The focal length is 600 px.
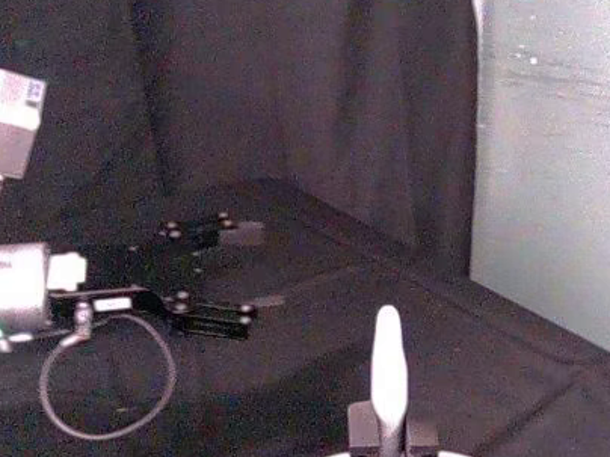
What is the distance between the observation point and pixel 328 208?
839mm

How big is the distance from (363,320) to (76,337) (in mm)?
270

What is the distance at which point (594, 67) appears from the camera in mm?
753

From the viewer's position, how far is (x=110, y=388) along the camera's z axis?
50.1 cm

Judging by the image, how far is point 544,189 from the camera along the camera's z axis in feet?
2.873

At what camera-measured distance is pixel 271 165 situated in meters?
0.966

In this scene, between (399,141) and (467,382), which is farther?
(399,141)

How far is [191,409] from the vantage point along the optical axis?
471 millimetres

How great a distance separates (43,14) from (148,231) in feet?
0.986

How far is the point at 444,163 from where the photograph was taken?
954 millimetres

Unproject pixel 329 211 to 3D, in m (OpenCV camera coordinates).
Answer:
(0.036, -0.024, 0.826)

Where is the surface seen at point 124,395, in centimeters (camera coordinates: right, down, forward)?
(-14.3, 13.3, 49.2)

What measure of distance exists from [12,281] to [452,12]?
2.354ft

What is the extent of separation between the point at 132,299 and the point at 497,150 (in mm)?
694

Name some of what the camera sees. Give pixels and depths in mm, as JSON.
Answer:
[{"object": "spoon handle", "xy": [387, 391], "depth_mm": 146}]

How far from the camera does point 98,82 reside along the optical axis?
80.5 cm

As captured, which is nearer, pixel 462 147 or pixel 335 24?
pixel 335 24

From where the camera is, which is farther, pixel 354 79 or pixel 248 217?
pixel 354 79
